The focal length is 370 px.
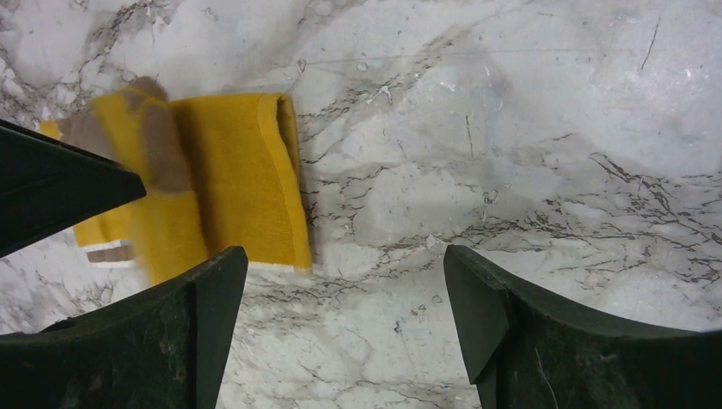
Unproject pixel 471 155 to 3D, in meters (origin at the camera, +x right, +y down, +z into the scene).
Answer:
(0.059, -0.026, 0.199)

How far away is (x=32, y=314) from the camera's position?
1.561 ft

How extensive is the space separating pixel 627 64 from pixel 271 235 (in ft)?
0.726

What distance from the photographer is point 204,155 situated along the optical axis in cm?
26.4

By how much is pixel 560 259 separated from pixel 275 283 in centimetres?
19.4

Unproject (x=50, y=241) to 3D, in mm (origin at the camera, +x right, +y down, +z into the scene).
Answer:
(-347, 41, 413)

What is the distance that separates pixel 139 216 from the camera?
9.60 inches

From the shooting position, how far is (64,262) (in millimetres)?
411

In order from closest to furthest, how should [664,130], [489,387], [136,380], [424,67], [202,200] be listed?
[136,380], [489,387], [664,130], [424,67], [202,200]

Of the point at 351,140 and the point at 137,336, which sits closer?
the point at 137,336

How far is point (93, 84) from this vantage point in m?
0.318

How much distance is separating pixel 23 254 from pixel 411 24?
52.7cm

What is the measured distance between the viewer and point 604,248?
0.597 feet

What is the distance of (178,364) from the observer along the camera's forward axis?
92mm

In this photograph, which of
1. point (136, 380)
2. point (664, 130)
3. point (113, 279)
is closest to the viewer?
point (136, 380)

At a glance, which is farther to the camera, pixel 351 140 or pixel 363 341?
pixel 363 341

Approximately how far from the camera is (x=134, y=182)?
0.205 meters

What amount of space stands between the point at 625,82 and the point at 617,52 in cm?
1.3

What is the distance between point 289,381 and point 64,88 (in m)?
0.330

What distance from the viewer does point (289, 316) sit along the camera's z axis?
283mm

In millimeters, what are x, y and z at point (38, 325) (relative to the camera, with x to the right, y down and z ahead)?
(-415, 155, 475)

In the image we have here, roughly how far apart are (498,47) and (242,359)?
30.3 cm

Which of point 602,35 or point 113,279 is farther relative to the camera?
point 113,279
